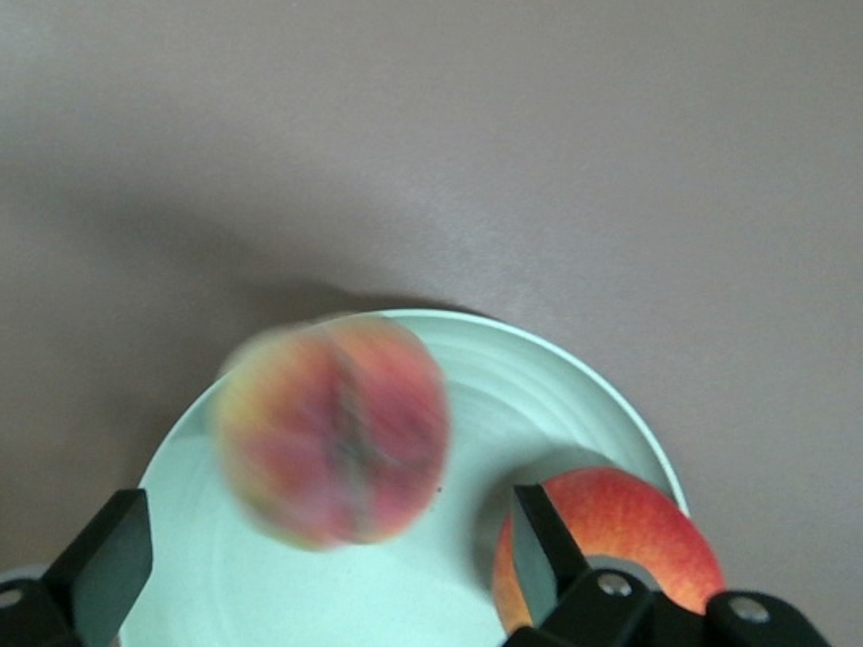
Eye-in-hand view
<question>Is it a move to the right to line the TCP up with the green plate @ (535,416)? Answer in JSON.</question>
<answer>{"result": true}</answer>
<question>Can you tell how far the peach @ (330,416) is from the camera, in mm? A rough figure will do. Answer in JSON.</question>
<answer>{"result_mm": 199}</answer>
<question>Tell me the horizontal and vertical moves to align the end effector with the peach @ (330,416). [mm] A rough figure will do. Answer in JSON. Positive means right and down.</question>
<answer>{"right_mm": -2, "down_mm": -10}</answer>
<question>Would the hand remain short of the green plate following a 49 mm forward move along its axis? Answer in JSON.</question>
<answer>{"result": true}</answer>
